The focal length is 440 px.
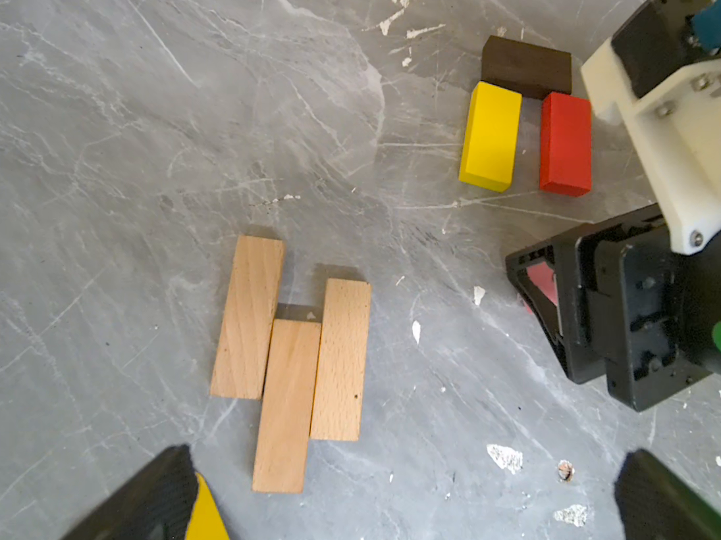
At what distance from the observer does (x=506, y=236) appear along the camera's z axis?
0.27 m

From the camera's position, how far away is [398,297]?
0.844ft

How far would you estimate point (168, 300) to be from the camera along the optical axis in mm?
244

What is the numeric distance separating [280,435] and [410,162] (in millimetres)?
159

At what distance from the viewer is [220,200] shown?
0.25 m

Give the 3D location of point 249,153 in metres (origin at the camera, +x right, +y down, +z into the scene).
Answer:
(-0.063, -0.064, 0.258)

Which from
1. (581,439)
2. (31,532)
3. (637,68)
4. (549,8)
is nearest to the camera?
(637,68)

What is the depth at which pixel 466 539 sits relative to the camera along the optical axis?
0.24m

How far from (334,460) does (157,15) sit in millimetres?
259

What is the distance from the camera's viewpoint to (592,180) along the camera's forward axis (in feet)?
0.93

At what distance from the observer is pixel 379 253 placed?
0.851 feet

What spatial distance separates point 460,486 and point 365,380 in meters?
0.07

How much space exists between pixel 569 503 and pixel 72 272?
290 millimetres

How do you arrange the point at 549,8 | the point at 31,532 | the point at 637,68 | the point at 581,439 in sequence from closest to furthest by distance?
1. the point at 637,68
2. the point at 31,532
3. the point at 581,439
4. the point at 549,8

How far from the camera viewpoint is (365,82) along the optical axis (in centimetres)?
27.2

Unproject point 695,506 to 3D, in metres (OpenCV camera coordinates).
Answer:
(0.058, 0.038, 0.076)

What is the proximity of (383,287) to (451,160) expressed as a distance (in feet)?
0.29

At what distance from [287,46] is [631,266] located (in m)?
0.23

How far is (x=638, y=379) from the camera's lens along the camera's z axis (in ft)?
0.55

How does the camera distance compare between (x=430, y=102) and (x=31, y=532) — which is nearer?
(x=31, y=532)

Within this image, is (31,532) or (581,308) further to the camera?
(31,532)

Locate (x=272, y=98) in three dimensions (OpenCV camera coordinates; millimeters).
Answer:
(-52, -98, 264)

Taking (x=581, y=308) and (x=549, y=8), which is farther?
(x=549, y=8)
